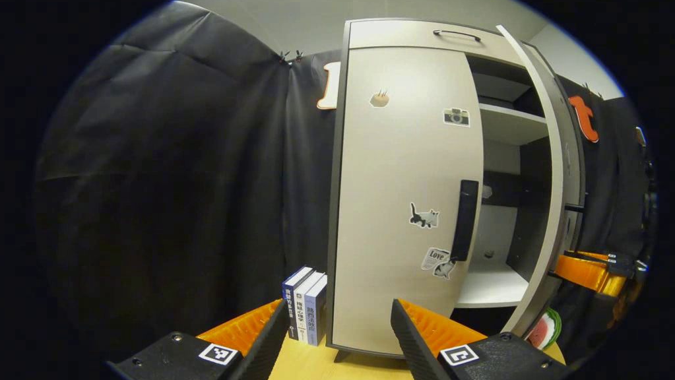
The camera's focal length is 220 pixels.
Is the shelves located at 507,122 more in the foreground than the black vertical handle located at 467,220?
no
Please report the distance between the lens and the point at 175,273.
43.7cm
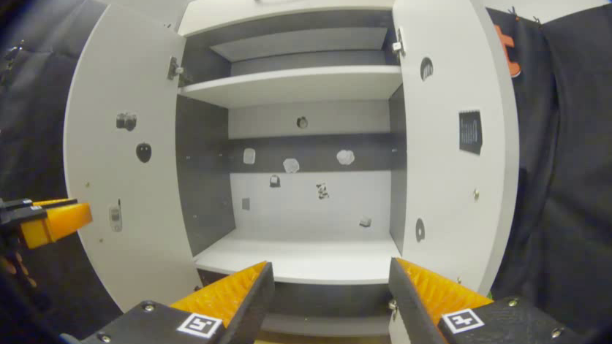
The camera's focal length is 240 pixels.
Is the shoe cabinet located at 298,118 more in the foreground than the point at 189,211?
no
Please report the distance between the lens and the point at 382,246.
56.5cm
